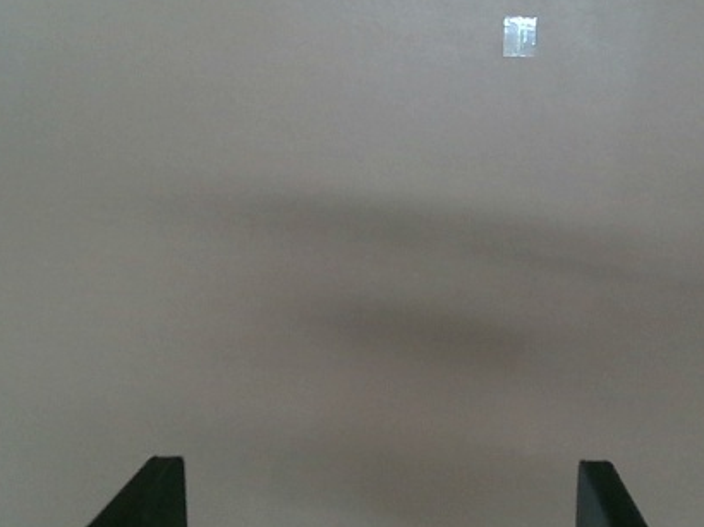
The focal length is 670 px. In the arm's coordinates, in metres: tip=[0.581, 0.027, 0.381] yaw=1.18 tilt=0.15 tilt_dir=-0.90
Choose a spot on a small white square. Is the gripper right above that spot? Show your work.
Small white square: pixel (517, 26)
Going straight down, the gripper lands at: (447, 195)
Error right in the image ≈ 0.057 m
Error up in the image ≈ 0.133 m
Image right, in the arm's axes = (cos(yaw), sin(yaw)) = (cos(1.18), sin(1.18)) = (0.381, 0.925)
Image up, in the arm's axes = (-sin(yaw), cos(yaw)) = (-0.925, 0.381)
Move = error right × image right + error up × image up = 0.057 × (0.381, 0.925) + 0.133 × (-0.925, 0.381) = (-0.101, 0.103) m
Goal = tip + move = (0.581, 0.027) + (-0.101, 0.103) = (0.480, 0.130) m
Distance to move = √((-0.101)² + 0.103²) = 0.144 m
Lined up (within 0.02 m)? 0.144 ≥ 0.02, so no
